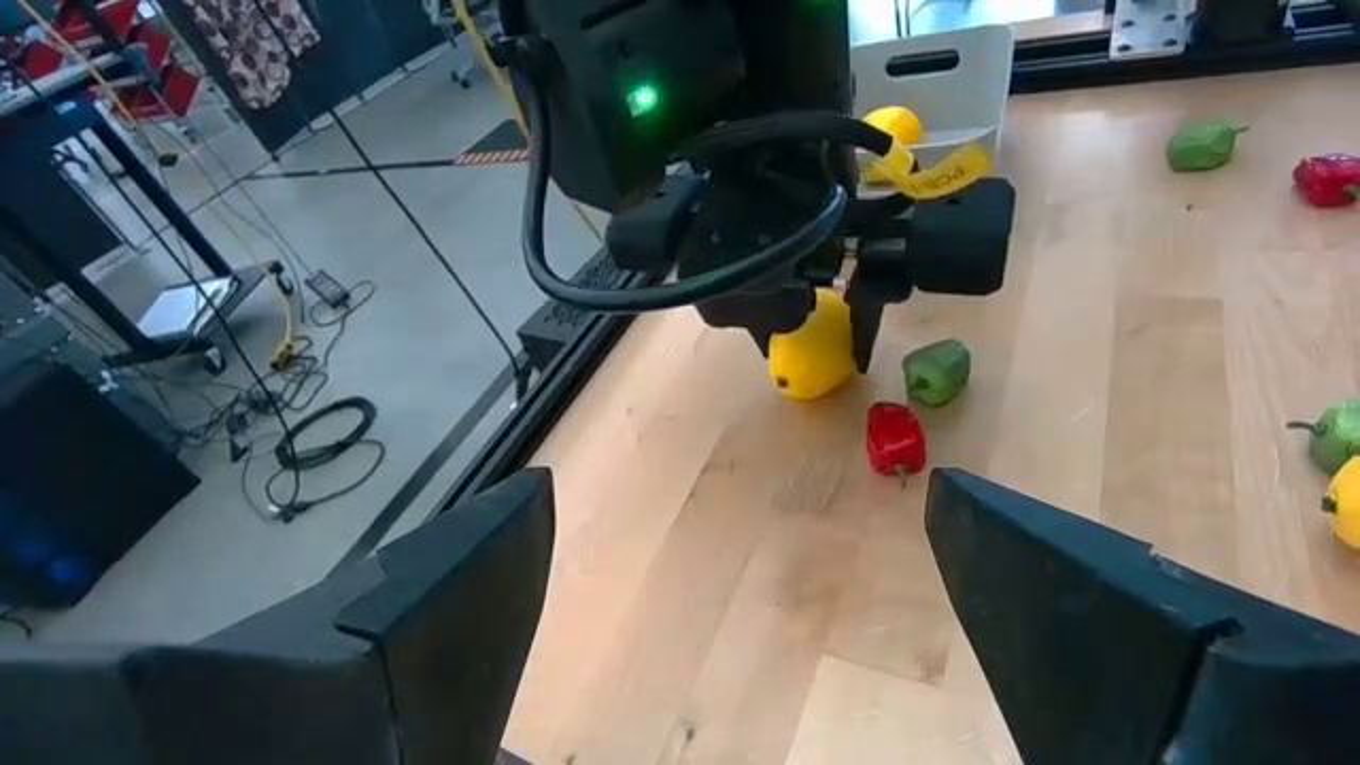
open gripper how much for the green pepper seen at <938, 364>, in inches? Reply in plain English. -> I'd estimate 1.3 inches.
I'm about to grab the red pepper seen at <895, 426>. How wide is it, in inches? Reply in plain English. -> Close to 1.0 inches.
